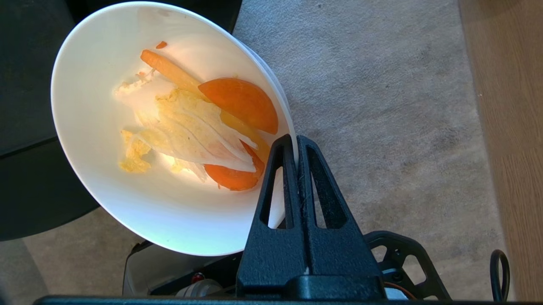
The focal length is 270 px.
checking depth order, pixel <163, 13> or pixel <60, 157> nearer the camera? Tell me briefly.
Answer: Pixel <163, 13>.
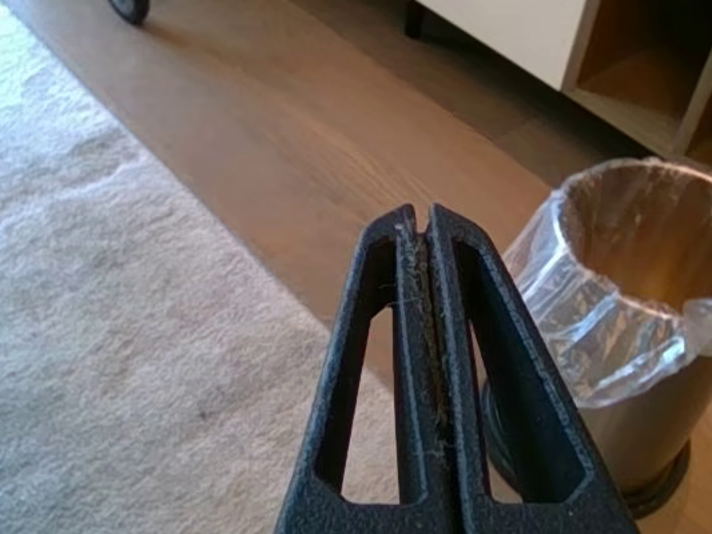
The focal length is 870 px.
checking depth order, pixel <51, 106> or pixel <46, 299> nearer the camera? Tell me briefly.
Answer: Pixel <46, 299>.
